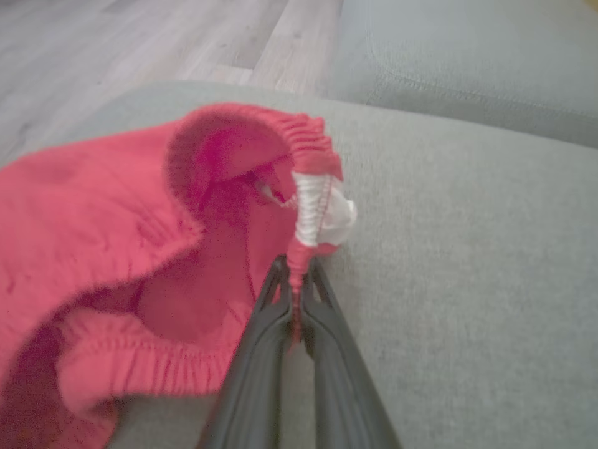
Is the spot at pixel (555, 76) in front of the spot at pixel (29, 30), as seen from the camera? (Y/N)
Y.
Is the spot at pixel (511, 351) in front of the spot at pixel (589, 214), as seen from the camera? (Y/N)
Y.
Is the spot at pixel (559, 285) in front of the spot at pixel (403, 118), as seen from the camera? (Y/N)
Y.
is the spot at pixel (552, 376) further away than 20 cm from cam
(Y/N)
N.
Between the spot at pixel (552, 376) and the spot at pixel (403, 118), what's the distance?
Approx. 19.4 cm.
